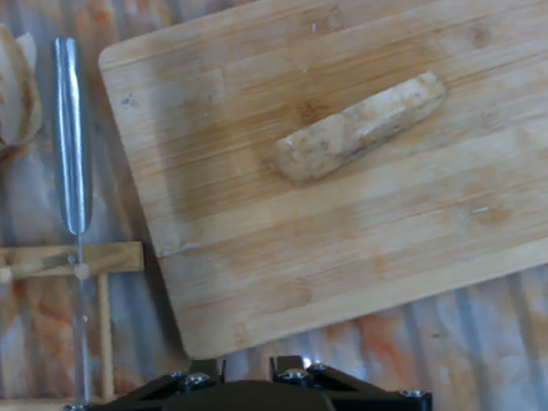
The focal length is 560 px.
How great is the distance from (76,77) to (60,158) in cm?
4.9

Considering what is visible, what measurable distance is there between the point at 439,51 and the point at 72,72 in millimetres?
251

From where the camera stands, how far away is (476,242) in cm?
40.7

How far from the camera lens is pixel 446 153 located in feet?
1.337

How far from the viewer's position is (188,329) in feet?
1.326

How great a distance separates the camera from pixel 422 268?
1.333 feet

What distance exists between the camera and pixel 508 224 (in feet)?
1.338

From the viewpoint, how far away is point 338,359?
0.420 metres

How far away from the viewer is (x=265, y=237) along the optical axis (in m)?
0.405

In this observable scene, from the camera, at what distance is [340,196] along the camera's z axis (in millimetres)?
406

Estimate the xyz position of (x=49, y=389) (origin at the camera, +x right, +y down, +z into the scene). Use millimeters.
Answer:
(-171, 140, 420)

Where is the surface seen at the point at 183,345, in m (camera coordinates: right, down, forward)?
(-0.066, 0.102, 0.405)

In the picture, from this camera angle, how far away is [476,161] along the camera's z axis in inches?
16.05

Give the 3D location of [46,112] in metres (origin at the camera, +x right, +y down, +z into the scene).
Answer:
(-0.172, -0.070, 0.423)

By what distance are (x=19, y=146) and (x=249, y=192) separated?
0.593 ft

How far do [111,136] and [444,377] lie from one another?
0.307 m

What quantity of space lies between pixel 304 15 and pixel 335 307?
211 millimetres

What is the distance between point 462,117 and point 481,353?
0.173 metres
